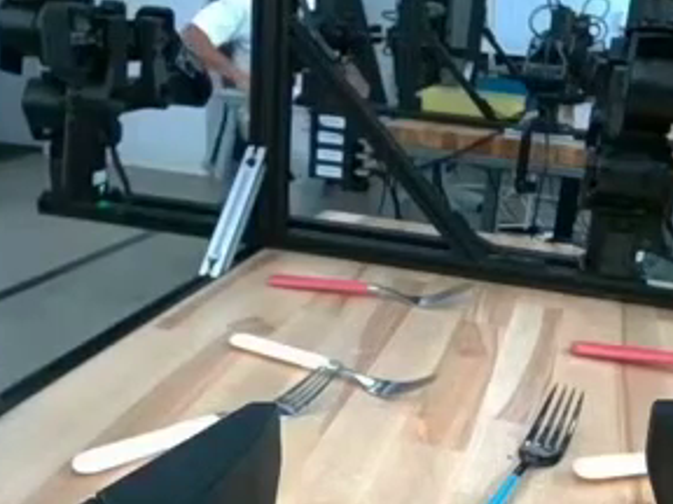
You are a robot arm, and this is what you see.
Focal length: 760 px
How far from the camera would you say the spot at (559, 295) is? 77.5 cm
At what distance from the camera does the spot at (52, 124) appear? 85.4 cm
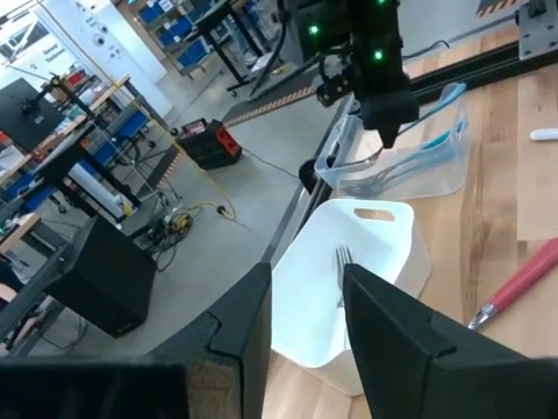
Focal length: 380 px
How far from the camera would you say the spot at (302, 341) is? 44.1 cm
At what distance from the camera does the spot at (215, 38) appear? 464.0 cm
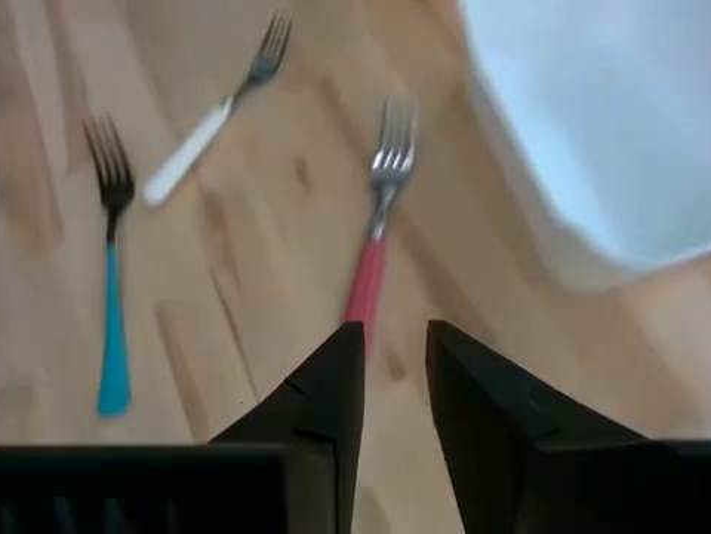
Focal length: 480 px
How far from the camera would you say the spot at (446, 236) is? 30.2 cm
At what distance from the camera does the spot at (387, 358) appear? 28.3 cm
